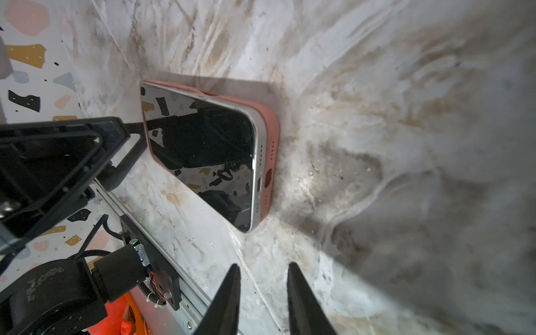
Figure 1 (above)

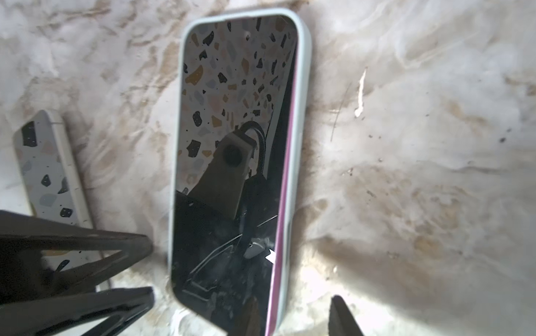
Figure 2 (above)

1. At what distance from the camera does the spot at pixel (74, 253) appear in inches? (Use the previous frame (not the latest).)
19.9
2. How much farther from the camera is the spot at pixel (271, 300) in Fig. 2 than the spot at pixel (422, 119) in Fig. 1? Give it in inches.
2.3
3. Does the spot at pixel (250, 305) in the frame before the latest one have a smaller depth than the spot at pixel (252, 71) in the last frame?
No.
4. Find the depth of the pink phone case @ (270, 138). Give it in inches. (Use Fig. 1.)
3.7
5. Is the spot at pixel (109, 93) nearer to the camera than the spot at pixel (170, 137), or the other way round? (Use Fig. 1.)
spot at pixel (170, 137)
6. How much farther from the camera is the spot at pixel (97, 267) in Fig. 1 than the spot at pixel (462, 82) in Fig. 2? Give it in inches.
7.2
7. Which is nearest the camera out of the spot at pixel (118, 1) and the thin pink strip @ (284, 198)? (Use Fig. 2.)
thin pink strip @ (284, 198)
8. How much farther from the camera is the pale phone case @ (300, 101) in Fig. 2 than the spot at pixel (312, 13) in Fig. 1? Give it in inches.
1.2
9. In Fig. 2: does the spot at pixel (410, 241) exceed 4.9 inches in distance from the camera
No.
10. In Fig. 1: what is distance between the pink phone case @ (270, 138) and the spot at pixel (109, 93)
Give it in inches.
11.1
